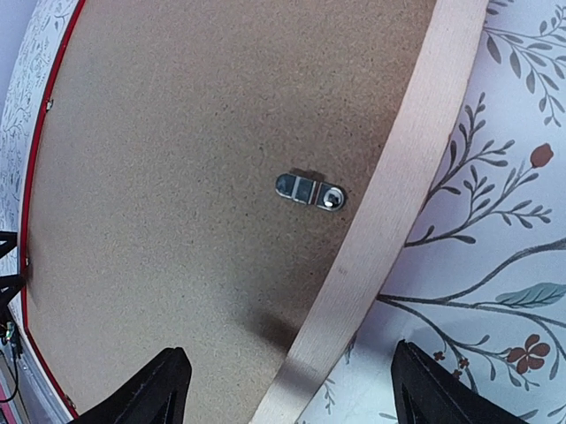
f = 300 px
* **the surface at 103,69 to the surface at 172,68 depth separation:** 1.4 inches
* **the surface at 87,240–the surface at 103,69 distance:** 4.9 inches
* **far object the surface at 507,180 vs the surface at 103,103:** the surface at 103,103
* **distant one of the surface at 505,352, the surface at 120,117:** the surface at 120,117
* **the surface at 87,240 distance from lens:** 7.0 inches
